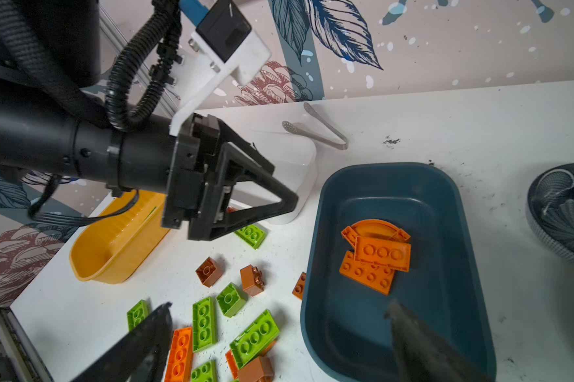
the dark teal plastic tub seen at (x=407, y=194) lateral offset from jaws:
7.5 inches to the right
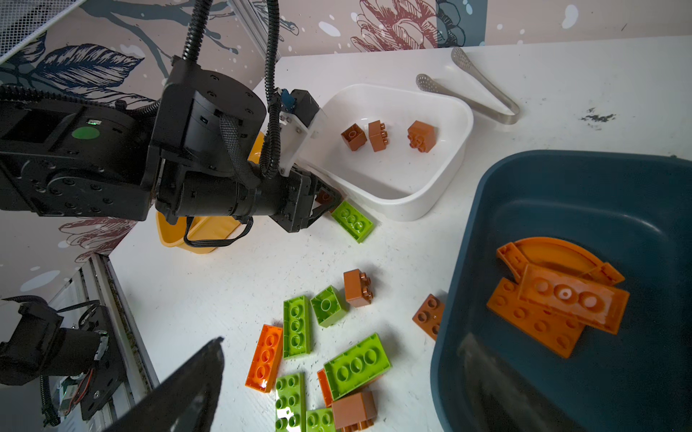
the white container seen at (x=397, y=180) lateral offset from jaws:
3.2 inches to the right
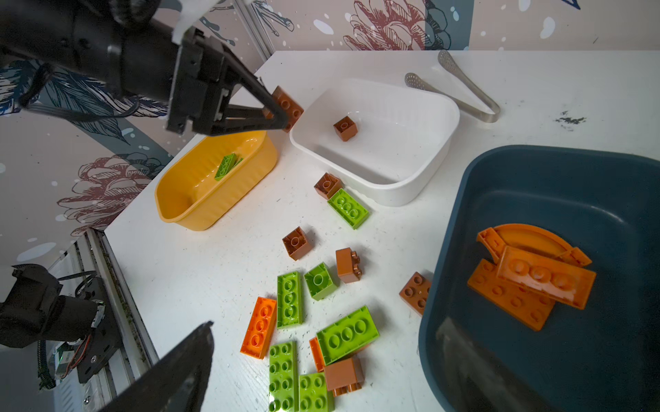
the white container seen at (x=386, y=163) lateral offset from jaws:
3.8 inches to the right
